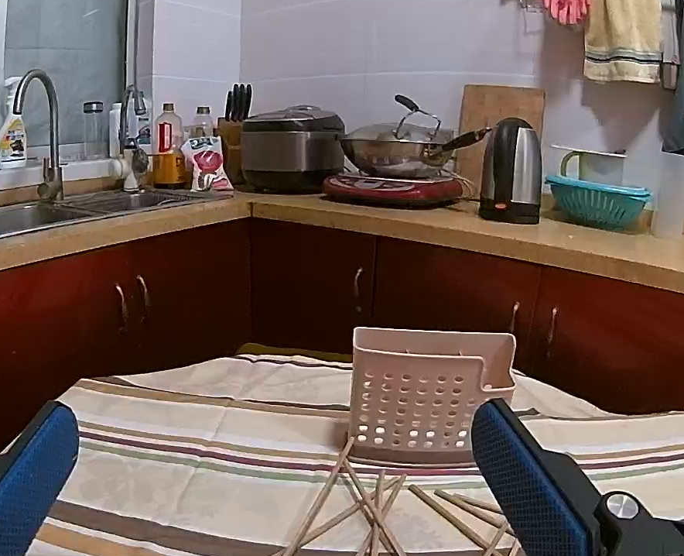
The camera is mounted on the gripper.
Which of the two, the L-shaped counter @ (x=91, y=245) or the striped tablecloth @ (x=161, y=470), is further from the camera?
the L-shaped counter
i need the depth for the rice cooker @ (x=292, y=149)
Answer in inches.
49.6 inches
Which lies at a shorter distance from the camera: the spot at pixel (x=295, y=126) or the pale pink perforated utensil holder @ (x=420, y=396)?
the pale pink perforated utensil holder @ (x=420, y=396)
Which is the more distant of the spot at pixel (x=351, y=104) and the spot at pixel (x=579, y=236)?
the spot at pixel (x=351, y=104)
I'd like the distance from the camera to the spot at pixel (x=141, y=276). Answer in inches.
36.6 inches
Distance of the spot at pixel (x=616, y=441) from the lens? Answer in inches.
21.7 inches
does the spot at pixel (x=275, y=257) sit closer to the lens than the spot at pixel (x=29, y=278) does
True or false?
false
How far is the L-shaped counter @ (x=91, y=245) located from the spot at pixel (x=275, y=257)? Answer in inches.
19.3 inches
